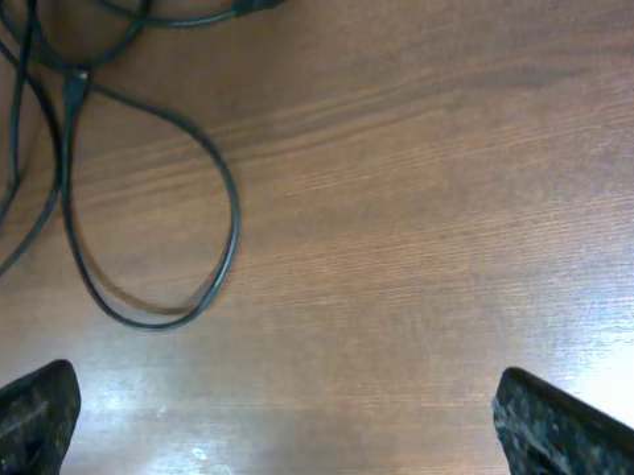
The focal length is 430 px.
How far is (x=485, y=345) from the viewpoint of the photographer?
0.878 ft

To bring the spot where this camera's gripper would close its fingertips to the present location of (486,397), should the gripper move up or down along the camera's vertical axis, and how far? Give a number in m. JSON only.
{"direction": "down", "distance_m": 0.065}

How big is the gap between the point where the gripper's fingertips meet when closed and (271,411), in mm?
244

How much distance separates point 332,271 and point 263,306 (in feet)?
0.193

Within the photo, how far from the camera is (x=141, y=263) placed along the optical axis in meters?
0.333

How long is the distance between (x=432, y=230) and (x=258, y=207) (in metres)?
0.117

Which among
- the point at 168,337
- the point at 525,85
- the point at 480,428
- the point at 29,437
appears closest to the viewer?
the point at 29,437

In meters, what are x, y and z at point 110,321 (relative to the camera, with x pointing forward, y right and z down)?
(0.350, -0.174, 0.071)

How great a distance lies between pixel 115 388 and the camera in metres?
0.360

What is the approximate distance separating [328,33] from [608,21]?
5.86 inches

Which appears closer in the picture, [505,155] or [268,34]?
[505,155]

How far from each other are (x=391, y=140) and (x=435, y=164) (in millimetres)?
30

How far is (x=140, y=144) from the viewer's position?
0.317 m

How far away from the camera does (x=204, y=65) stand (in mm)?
293

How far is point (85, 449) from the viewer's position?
1.251 ft

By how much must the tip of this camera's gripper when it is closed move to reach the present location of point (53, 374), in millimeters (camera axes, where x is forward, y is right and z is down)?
(-13, -47, -7)

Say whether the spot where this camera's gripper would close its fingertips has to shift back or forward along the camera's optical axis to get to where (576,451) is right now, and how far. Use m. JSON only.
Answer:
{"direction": "back", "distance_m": 0.020}

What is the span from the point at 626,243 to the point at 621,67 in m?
0.092

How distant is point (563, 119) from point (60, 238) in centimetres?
37.7

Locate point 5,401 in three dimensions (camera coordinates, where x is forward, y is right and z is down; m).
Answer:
(0.070, -0.053, 0.028)

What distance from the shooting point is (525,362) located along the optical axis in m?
0.263

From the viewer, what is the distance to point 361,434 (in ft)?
0.986

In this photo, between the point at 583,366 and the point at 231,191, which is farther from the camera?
the point at 231,191

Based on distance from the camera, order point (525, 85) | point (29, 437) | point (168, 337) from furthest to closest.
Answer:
1. point (168, 337)
2. point (525, 85)
3. point (29, 437)

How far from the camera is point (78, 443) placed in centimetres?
38.3

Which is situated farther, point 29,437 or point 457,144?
point 457,144

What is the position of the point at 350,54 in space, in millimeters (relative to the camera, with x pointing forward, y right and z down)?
(265, 20, -113)
